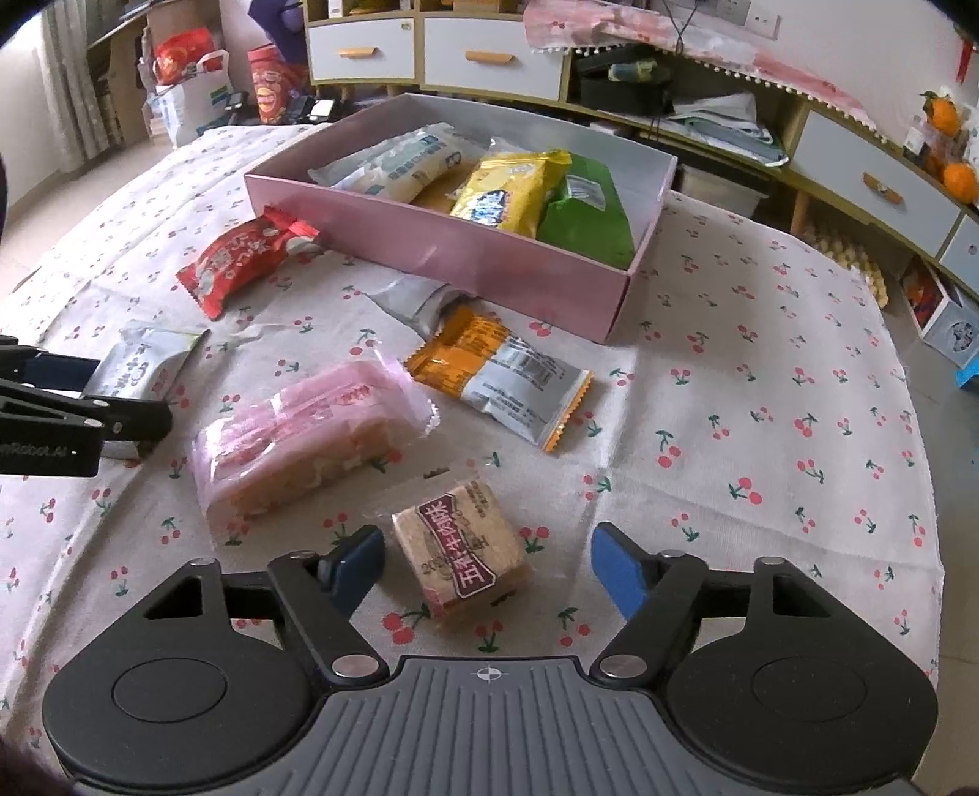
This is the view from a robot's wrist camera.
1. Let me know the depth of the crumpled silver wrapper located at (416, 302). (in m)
About 0.203 meters
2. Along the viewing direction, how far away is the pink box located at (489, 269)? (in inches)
About 8.6 inches
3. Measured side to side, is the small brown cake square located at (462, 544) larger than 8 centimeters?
No
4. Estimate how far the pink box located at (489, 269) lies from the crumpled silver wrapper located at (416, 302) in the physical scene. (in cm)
About 4.2 centimeters
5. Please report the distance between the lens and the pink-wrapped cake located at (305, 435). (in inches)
About 6.1 inches
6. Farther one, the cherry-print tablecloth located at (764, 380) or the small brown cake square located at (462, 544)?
The cherry-print tablecloth
